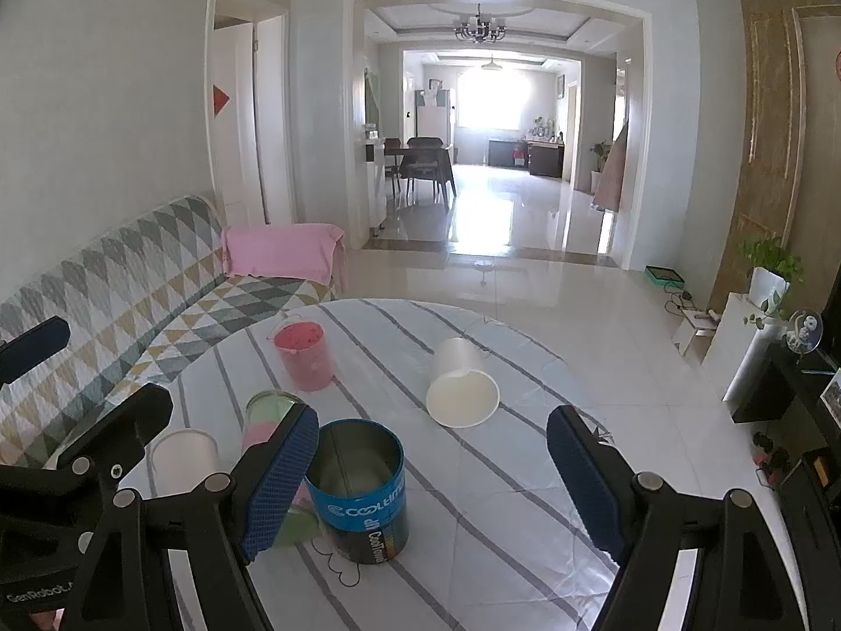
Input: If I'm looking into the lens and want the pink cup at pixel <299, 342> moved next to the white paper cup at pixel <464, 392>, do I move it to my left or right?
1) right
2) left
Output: 2
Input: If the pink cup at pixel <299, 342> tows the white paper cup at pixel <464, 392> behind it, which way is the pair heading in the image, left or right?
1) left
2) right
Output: 1
